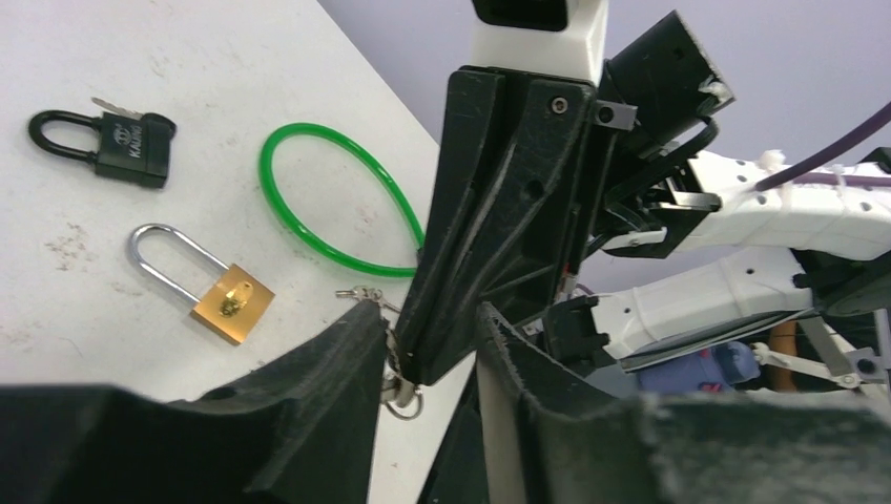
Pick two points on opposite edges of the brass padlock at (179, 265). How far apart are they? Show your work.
Physical size: about 11.5 cm
Edge pixels: (134, 232), (256, 320)
Apparent size = sqrt((256 - 134)^2 + (320 - 232)^2) = 150 px
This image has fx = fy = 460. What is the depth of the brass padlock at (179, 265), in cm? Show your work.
Distance = focal length * physical size / apparent size = 460 * 11.5 / 150 = 35.3 cm
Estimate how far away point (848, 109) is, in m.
0.581
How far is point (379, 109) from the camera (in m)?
0.675
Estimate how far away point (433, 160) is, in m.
0.717
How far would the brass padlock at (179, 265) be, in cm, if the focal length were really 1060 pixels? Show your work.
Distance = focal length * physical size / apparent size = 1060 * 11.5 / 150 = 81.3 cm
